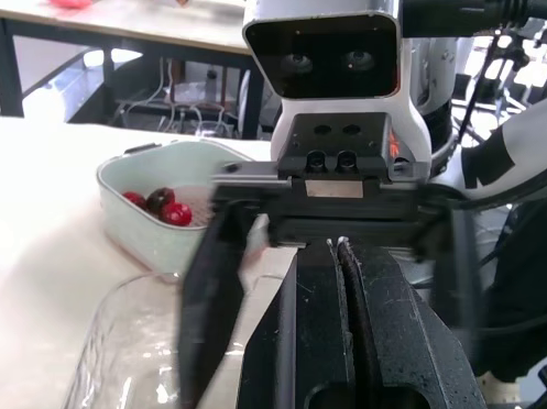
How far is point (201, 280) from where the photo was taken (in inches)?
5.31

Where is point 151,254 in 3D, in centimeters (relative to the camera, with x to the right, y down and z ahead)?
(-10.5, 4.3, 37.8)

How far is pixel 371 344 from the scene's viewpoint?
0.198ft

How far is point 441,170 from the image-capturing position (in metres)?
0.28

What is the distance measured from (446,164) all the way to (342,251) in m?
0.23

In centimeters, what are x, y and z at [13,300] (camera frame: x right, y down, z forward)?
(-21.0, 7.8, 35.6)

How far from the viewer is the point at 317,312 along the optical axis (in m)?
0.07

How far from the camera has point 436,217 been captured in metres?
0.14

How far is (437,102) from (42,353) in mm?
321

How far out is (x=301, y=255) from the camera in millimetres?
81

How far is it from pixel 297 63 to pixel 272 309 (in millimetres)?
87

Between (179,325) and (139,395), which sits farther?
(139,395)

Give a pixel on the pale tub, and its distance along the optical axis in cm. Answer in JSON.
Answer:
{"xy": [135, 227], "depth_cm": 37.3}

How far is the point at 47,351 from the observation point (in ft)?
1.04

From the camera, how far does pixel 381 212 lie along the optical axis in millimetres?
145

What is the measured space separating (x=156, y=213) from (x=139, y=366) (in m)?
0.16

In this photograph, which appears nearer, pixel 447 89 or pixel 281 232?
pixel 281 232

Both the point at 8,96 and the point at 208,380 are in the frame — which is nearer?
the point at 208,380
